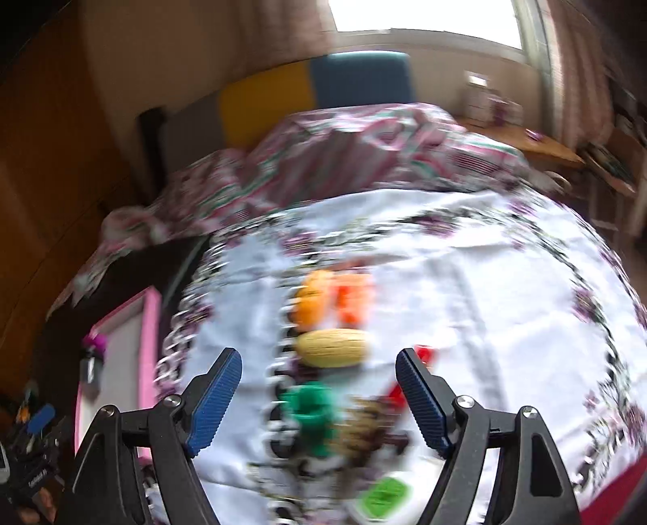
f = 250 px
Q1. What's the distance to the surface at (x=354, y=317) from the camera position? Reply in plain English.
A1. About 27.8 cm from the camera.

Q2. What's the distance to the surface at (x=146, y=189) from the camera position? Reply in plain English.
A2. About 128.7 cm from the camera.

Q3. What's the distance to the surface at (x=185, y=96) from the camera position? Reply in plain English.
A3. About 88.8 cm from the camera.

